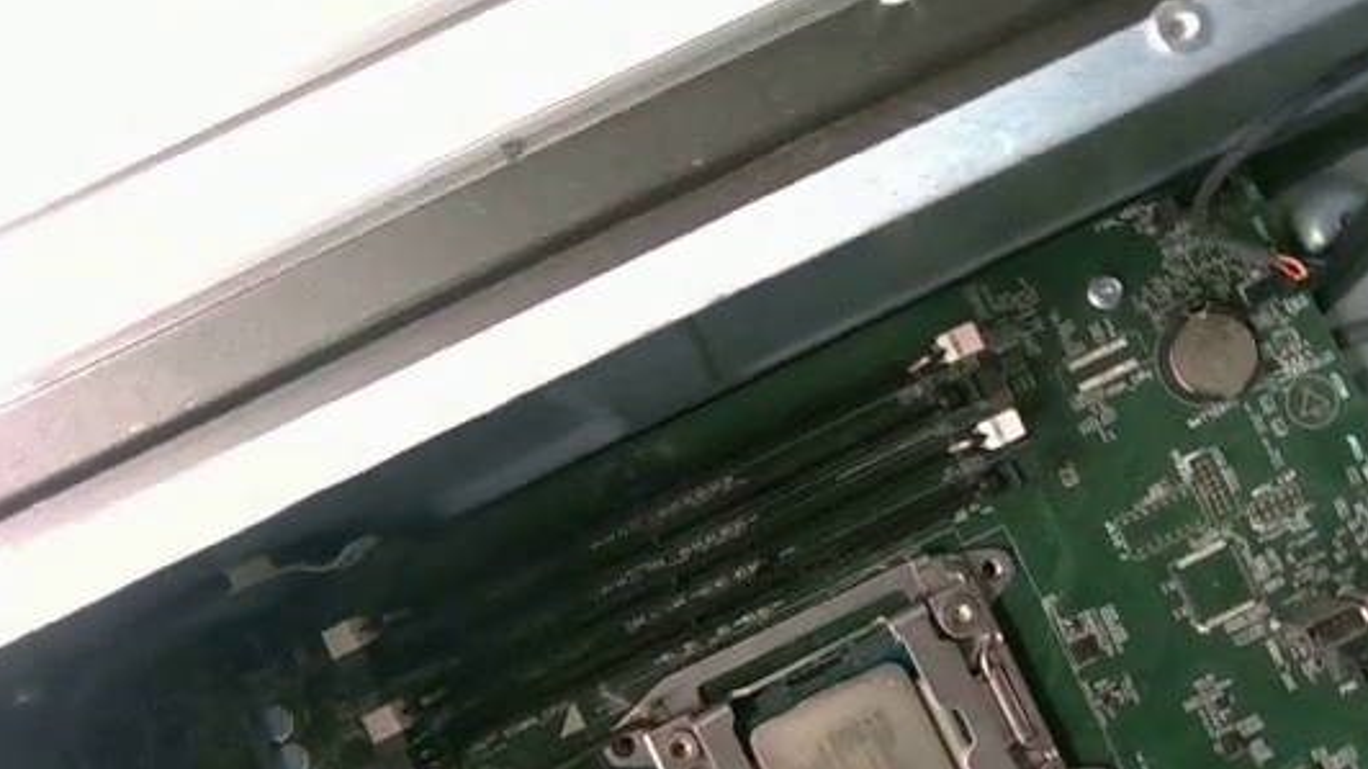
How far off is the small square silvery-grey cpu from whoever took this picture? (in millimeters) A rough figure will do. Reply in plain English.
Answer: The z-distance from the camera to the small square silvery-grey cpu is 226 millimetres.
Quick check: width of the round silver coin battery? (in millimeters) A rough figure will do. Reply in plain English.
Answer: The span of the round silver coin battery from edge to edge is 22 millimetres.
At what distance from the camera does the round silver coin battery appear? (in millimeters) A rough figure will do. Reply in plain English.
Answer: The depth of the round silver coin battery is 232 millimetres.
Please give distance of the small square silvery-grey cpu at pixel (857, 754) from the round silver coin battery at pixel (1209, 351). (in millimeters) A rough figure will do. Reply in plain English.
Answer: distance from the small square silvery-grey cpu to the round silver coin battery is roughly 121 millimetres
